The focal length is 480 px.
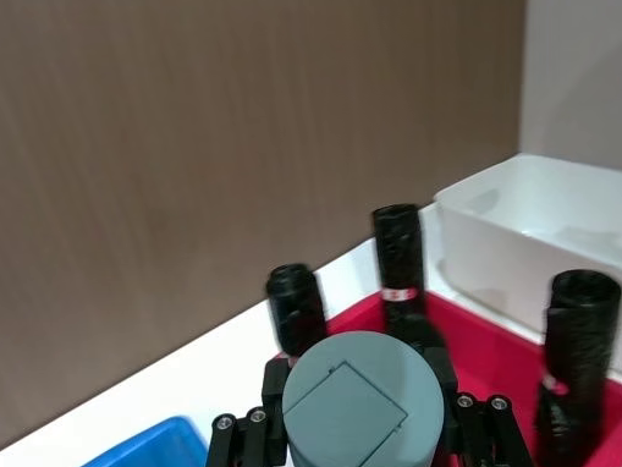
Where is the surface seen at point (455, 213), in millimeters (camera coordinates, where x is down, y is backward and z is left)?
(-22, -522, -159)

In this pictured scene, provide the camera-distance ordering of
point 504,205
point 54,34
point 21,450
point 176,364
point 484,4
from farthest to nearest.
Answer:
point 484,4 → point 504,205 → point 176,364 → point 21,450 → point 54,34

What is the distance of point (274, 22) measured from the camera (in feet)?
1.733

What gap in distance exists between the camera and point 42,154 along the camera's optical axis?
42.5 cm

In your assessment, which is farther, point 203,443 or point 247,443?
point 203,443

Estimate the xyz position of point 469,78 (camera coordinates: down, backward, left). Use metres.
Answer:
(-0.262, -0.790, -0.269)

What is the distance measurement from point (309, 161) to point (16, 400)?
0.398m

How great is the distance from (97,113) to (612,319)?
44.0cm

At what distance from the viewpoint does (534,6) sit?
0.829 m

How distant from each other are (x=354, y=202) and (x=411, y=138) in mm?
143

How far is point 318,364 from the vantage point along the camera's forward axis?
0.165m

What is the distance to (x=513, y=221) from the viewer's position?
65.2cm

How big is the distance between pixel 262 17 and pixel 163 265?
290mm

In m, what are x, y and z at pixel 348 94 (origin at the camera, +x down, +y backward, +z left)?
(-0.183, -0.628, -0.050)

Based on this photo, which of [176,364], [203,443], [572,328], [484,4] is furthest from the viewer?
[484,4]

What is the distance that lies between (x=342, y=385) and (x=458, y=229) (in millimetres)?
402

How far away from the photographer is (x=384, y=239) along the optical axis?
41.3cm

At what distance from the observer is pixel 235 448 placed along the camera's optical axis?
0.515 feet

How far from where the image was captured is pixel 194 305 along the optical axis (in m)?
0.568

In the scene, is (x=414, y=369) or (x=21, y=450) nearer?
(x=414, y=369)

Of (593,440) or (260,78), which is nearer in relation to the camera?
(593,440)

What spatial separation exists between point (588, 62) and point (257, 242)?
66.0 centimetres

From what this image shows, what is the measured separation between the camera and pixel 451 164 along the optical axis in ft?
2.692
